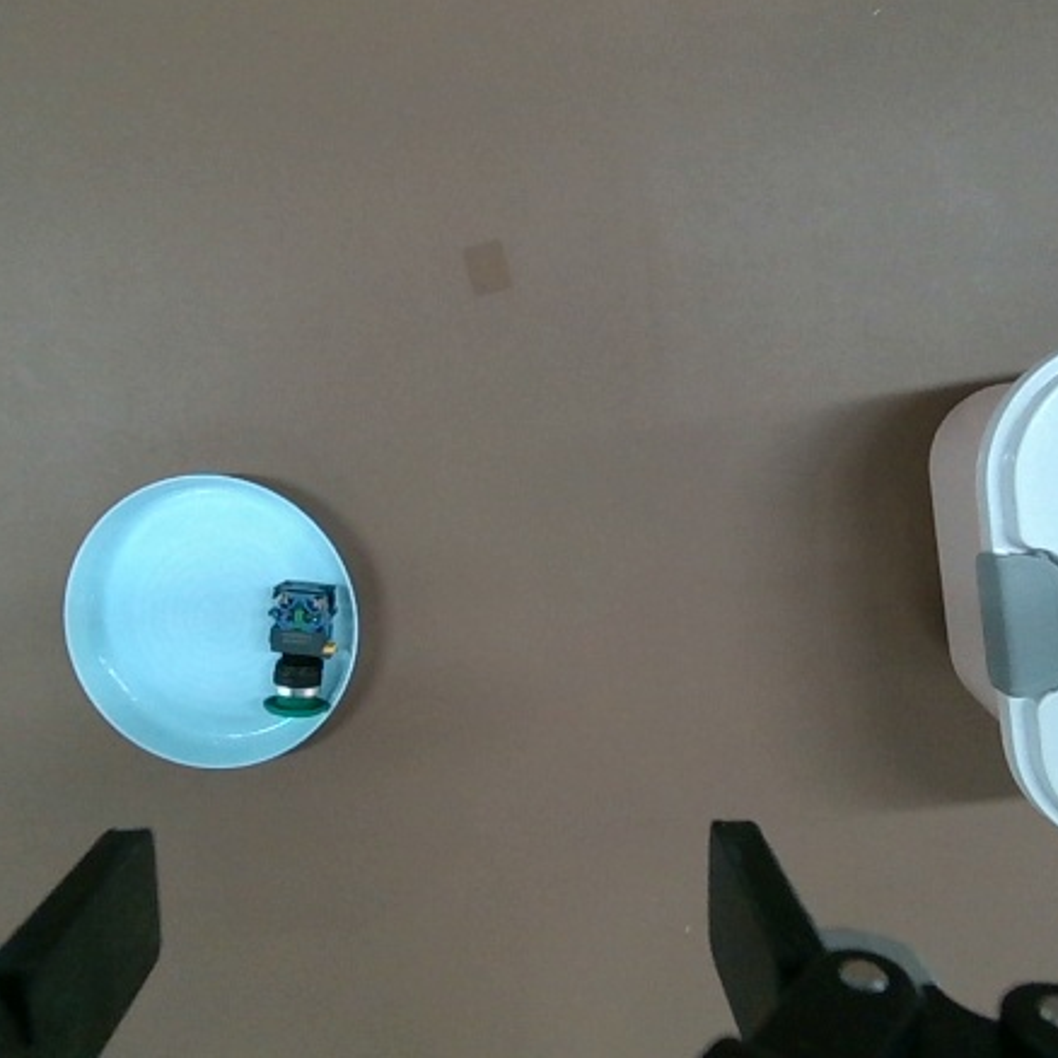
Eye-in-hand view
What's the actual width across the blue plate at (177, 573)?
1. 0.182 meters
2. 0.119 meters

1

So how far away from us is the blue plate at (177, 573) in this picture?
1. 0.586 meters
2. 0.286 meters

1

